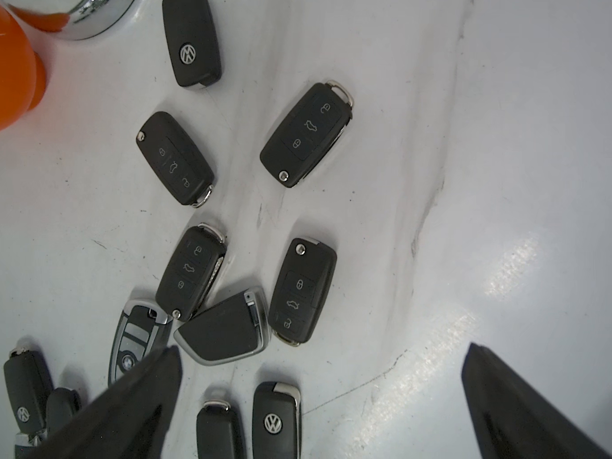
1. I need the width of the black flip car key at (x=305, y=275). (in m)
0.034 meters
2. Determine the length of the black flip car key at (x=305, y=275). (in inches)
2.6 inches
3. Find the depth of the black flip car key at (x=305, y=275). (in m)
0.195 meters
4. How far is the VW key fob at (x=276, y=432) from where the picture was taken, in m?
0.205 meters
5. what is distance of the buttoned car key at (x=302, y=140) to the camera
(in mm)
192 millimeters
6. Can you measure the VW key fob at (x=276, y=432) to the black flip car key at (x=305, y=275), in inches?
4.1 inches
